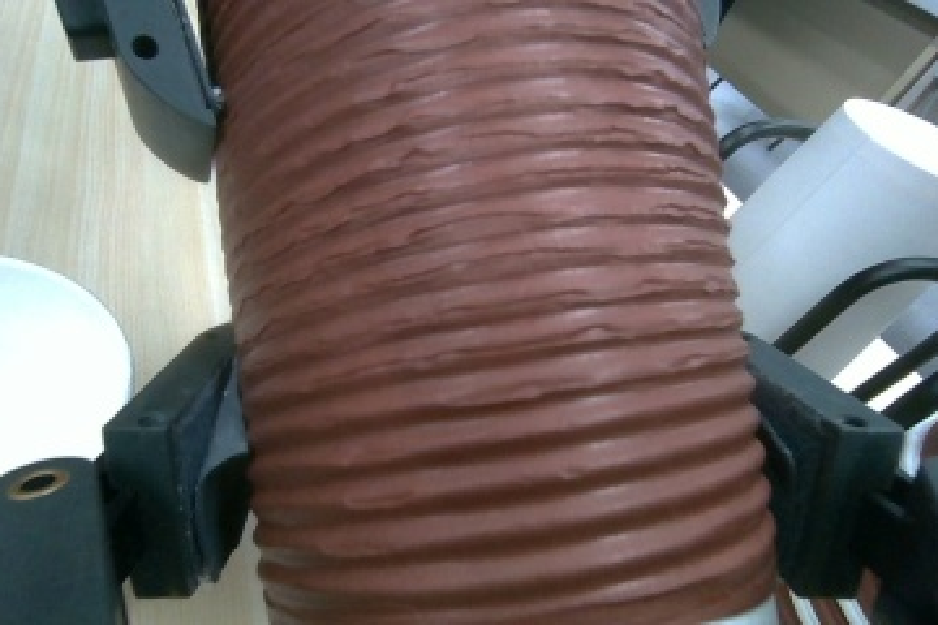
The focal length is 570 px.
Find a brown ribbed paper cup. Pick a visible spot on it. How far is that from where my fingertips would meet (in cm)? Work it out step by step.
Where the fingertips would meet: pixel (463, 345), depth ≈ 11.2 cm
Brown ribbed paper cup: pixel (501, 417), depth ≈ 5.3 cm
Ahead = object depth - fingertip depth = 5.3 - 11.2 = -5.9 cm
Right of the fingertips ≈ -0.1 cm
Down from the fingertips ≈ 0.3 cm
Straight-line distance = √(ahead² + right² + down²) = √((-5.9)² + (-0.1)² + 0.3²) = 5.9 cm
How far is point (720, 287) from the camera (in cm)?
6.4
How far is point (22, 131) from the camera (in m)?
0.295
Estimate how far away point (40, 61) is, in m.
0.340
